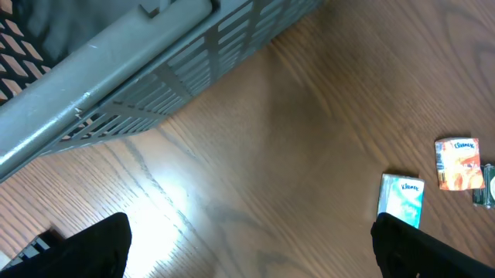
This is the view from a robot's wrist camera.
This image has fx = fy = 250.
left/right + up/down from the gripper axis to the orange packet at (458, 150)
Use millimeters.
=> You'd move 299 mm right and 97 mm down.
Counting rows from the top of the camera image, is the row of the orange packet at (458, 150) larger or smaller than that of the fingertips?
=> The row number is smaller for the orange packet at (458, 150).
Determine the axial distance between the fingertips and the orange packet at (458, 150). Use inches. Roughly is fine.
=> 10 in in the pointing direction.
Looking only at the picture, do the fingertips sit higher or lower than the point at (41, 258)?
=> The fingertips are higher in the picture.
